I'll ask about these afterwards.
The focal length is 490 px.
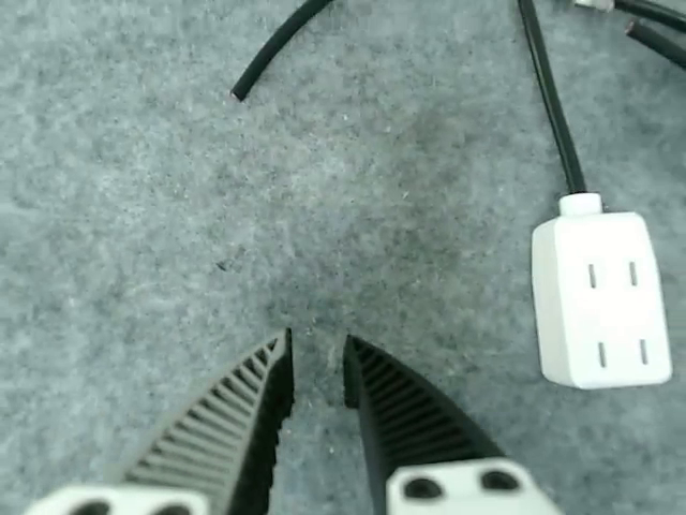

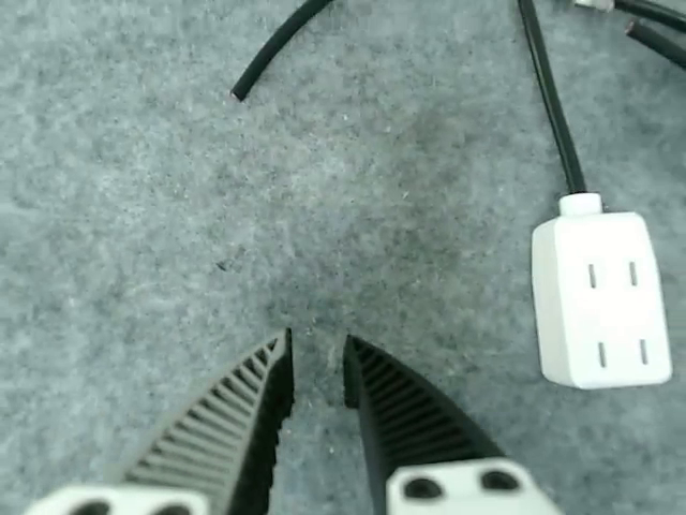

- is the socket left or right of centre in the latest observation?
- right
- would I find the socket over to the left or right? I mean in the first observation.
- right
